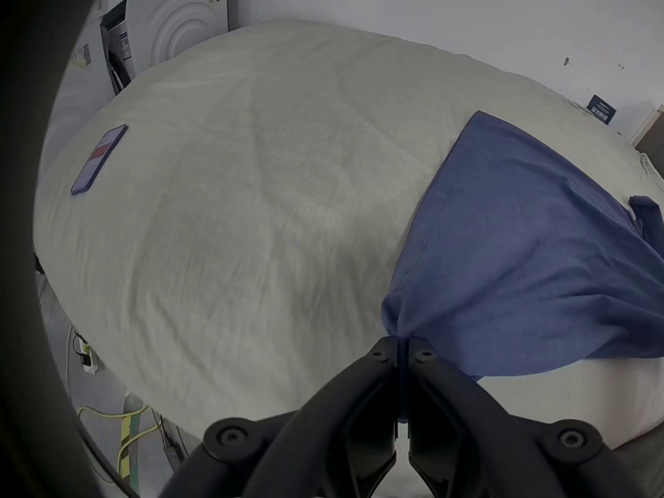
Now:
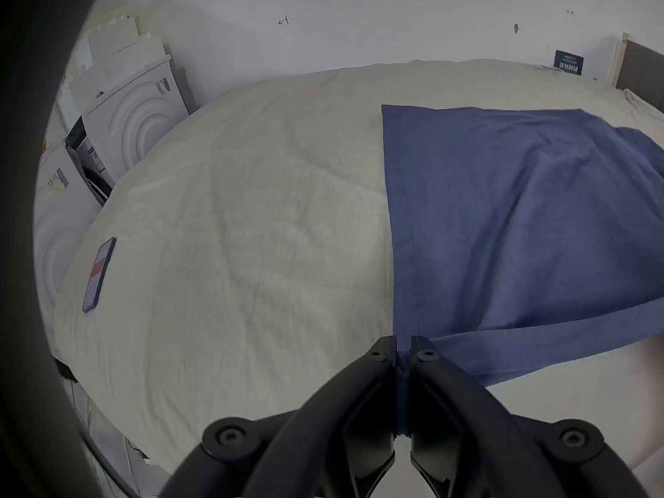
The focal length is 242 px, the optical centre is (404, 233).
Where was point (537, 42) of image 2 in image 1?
[579, 80]
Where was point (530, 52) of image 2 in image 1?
[570, 86]
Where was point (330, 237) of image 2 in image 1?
[371, 185]
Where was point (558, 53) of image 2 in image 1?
[595, 98]
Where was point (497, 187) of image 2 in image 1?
[518, 192]
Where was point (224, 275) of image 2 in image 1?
[255, 188]
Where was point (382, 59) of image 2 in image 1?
[434, 43]
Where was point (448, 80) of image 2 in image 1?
[492, 85]
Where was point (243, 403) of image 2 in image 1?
[253, 316]
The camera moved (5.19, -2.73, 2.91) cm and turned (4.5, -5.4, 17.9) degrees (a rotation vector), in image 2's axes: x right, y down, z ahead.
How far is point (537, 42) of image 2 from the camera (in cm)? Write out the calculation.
Match in image 1: (579, 80)
Lens distortion: too large to triangulate
Depth ~ 74.5 cm
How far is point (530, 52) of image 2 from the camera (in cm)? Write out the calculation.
Match in image 1: (570, 86)
Lens distortion: too large to triangulate
Depth ~ 78.7 cm
